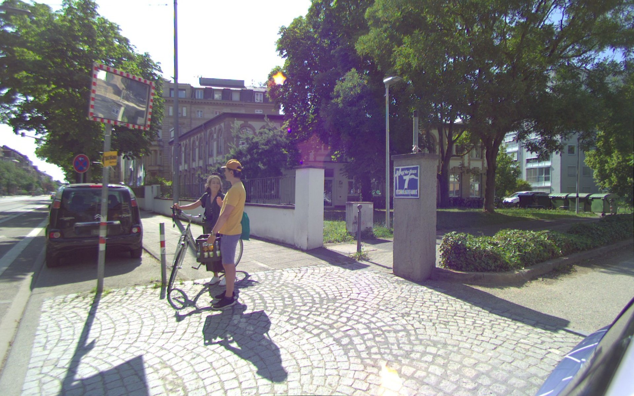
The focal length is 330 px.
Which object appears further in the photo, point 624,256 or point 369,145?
point 369,145

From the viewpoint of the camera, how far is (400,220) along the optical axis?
17.9 ft

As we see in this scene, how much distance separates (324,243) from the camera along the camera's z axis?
8.09 meters

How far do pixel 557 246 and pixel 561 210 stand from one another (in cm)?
1829

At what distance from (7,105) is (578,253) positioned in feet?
137

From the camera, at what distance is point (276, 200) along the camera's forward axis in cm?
911

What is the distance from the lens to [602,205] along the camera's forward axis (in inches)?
846

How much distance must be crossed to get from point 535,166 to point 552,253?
2269 inches

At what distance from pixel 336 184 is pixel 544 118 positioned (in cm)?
1810

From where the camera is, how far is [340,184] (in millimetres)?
27201

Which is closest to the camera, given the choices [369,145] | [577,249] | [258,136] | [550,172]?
[577,249]

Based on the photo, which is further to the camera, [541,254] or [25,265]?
[25,265]

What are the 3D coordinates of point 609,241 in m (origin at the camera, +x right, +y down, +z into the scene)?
(7.35, 1.12, 8.13)

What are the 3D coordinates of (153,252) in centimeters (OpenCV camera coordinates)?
(-371, 130, 760)

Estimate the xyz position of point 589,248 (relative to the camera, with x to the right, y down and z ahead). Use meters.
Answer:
(5.97, 1.13, 7.08)

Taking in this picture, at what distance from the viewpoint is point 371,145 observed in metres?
15.8

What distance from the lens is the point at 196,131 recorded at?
3463cm

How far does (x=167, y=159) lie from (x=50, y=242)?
50.7 meters

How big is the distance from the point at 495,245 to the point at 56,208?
8.13 meters

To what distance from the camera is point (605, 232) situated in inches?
330

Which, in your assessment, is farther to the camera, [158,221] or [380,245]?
[158,221]

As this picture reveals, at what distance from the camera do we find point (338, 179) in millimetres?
27238

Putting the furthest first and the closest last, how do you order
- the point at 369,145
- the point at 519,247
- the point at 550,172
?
the point at 550,172, the point at 369,145, the point at 519,247
